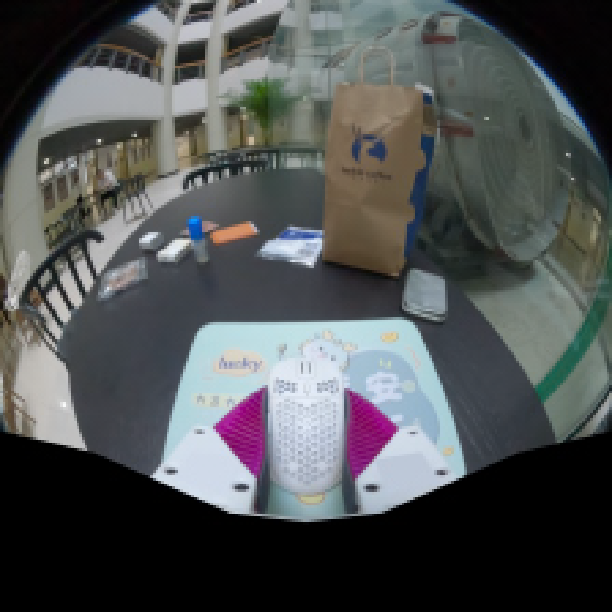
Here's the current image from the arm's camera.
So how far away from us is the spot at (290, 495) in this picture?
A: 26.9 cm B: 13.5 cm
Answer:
B
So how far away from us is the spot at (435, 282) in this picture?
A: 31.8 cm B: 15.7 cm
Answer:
A
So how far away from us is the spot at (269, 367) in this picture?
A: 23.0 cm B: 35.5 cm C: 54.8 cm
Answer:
A
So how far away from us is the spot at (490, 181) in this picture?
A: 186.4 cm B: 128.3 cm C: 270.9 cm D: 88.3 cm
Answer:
D
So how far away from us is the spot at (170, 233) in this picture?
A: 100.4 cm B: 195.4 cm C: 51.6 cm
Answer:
C
